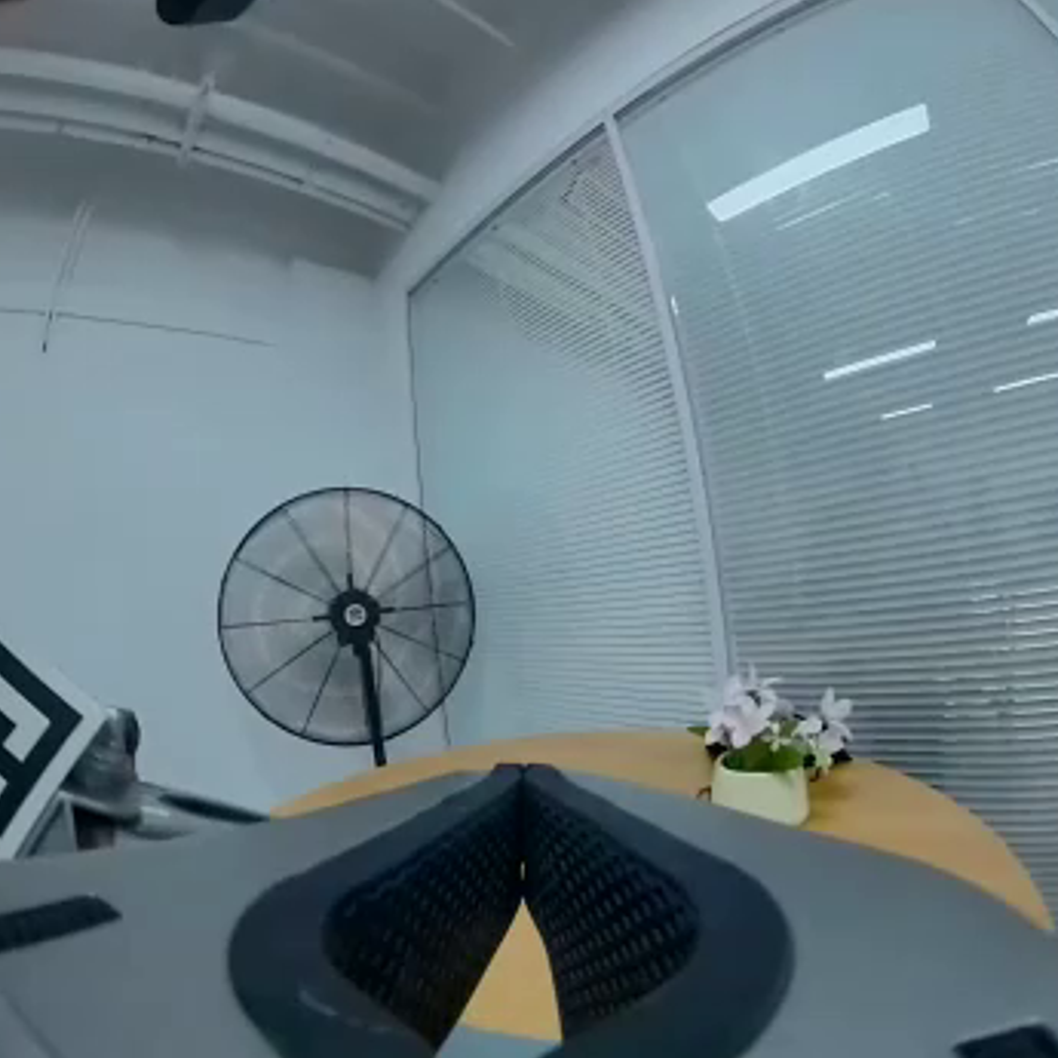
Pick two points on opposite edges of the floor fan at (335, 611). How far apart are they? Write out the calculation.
Real span ≈ 75.6 cm
Edge pixels: (231, 559), (459, 673)
Span in pixels = √((459 - 231)² + (673 - 559)²) = 255 px
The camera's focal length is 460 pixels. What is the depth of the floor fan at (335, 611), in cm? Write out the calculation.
Depth = focal length · real span / span in pixels = 460 · 75.6 / 255 = 136.4 cm
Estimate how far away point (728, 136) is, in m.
0.858
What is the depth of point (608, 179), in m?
1.111
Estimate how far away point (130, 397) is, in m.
1.258
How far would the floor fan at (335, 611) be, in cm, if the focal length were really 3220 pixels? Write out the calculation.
Depth = focal length · real span / span in pixels = 3220 · 75.6 / 255 = 954.6 cm
